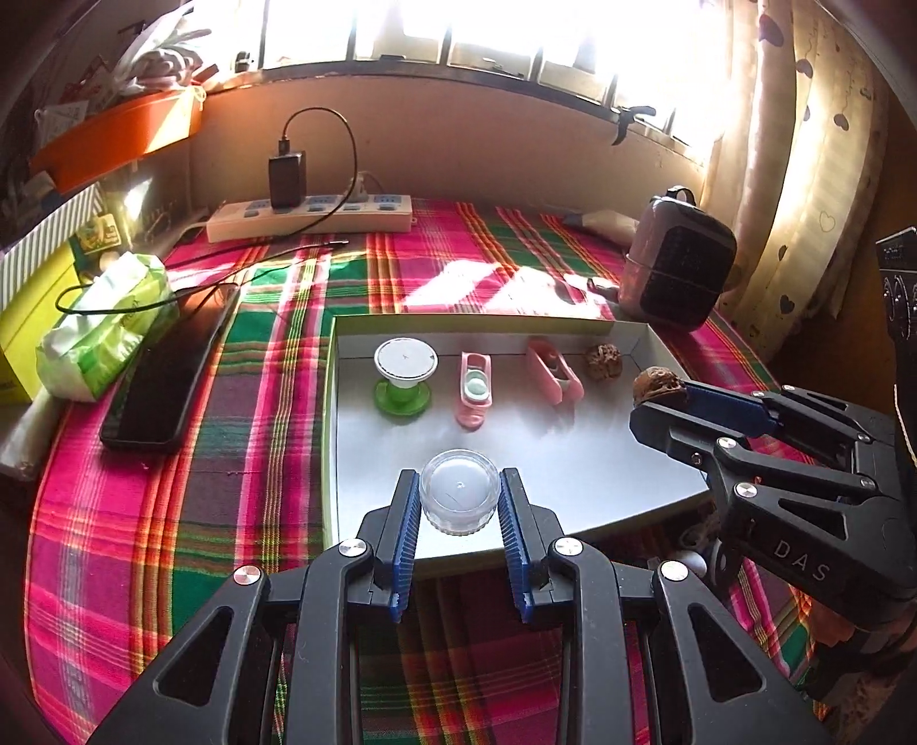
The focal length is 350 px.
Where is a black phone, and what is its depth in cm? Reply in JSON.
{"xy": [154, 396], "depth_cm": 16.5}
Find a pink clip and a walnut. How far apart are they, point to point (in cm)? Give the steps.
Pink clip: pixel (549, 368), depth ≈ 23.2 cm
Walnut: pixel (603, 360), depth ≈ 22.9 cm
Offset across the image ≈ 3.9 cm
Depth offset = 23.2 - 22.9 = 0.3 cm
Total distance = sqrt(offset across the image^2 + depth offset^2) = sqrt(3.9^2 + 0.3^2) = 3.9 cm
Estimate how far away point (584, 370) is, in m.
0.252
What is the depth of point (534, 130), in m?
0.429
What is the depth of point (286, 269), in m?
0.290
